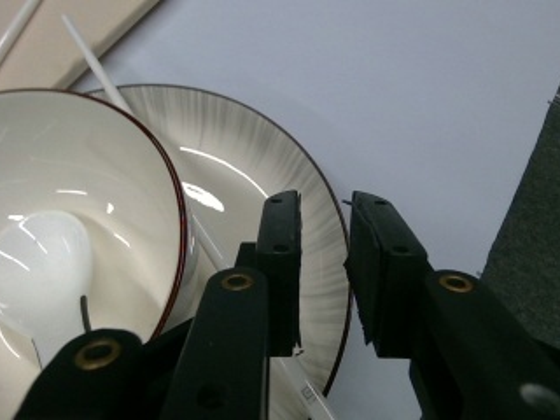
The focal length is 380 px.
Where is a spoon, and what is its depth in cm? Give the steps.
Pixel: (35, 275)
Opposite edges: (4, 232), (86, 323)
Size in pixels = sqrt((86 - 4)^2 + (323 - 232)^2) = 122 px
Physical size: about 4.8 cm
Distance from the camera = focal length * physical size / size in pixels = 380 * 4.8 / 122 = 15.0 cm
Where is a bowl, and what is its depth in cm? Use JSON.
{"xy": [30, 153], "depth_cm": 14.0}
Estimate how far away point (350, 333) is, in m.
0.17
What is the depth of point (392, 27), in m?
0.25
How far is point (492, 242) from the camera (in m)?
0.19
